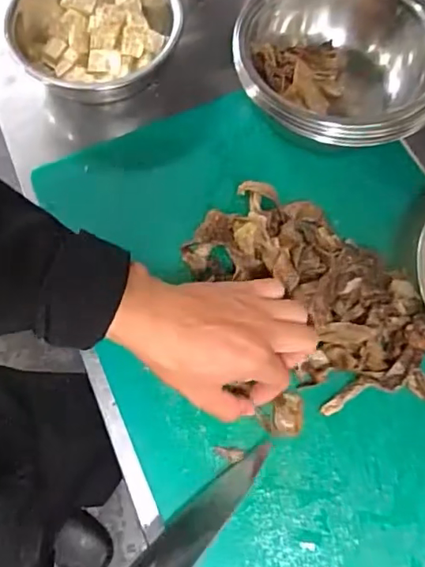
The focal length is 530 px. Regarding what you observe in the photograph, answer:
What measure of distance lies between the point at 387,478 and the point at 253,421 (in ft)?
0.35

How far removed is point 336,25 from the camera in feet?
1.64

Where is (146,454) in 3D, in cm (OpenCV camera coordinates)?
(-5.5, 13.3, 43.0)

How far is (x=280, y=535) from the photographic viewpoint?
410 mm

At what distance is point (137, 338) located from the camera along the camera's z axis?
361 mm

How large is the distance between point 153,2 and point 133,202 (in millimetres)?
253

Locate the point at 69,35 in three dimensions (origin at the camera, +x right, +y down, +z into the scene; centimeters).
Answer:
(-15.9, -27.3, 54.9)

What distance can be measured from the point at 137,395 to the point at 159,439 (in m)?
0.04

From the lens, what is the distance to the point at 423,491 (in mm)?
425

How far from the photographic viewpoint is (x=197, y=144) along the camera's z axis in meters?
0.49

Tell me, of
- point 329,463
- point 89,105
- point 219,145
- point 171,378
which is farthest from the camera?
point 89,105

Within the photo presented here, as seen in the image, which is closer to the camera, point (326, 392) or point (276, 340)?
point (276, 340)

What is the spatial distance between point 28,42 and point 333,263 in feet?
1.44

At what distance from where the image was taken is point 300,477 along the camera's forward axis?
42.2 centimetres

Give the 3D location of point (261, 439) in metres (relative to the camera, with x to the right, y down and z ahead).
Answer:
(0.036, 0.119, 0.429)

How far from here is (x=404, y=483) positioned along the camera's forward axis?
16.75 inches

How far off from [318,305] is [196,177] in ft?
0.55

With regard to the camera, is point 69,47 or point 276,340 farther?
point 69,47

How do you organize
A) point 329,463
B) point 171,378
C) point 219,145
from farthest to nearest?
1. point 219,145
2. point 329,463
3. point 171,378

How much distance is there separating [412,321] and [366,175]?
151 mm

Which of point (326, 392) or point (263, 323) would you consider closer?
point (263, 323)

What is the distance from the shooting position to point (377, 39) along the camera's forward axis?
1.625ft

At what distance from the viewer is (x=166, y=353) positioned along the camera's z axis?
1.197 feet
